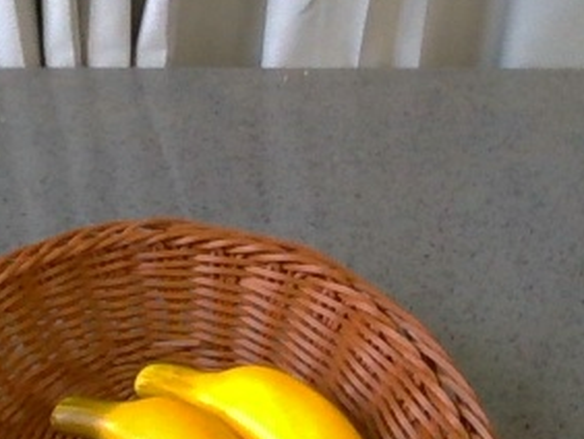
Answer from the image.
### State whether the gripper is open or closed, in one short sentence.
The gripper isn't visible in this photo, so its state can't be told.

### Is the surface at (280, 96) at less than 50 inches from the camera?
yes

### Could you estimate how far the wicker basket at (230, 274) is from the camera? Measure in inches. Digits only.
14.7

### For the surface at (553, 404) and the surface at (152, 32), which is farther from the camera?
surface at (152, 32)

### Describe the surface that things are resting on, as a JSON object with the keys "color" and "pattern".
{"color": "grey", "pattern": "speckled"}

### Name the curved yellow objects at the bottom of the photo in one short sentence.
They look like bananas.

